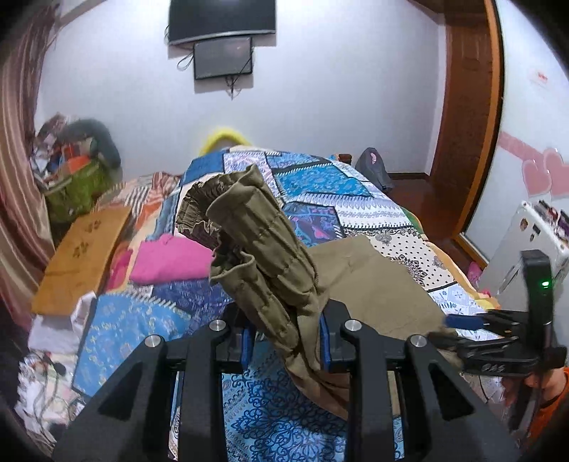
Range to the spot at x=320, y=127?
It's 62.9in away.

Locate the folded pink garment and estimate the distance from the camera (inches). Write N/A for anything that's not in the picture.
x=170, y=257, 16.5in

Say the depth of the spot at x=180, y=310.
It's about 12.2in away.

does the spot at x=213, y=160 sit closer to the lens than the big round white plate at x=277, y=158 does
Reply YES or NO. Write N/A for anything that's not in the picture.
N/A

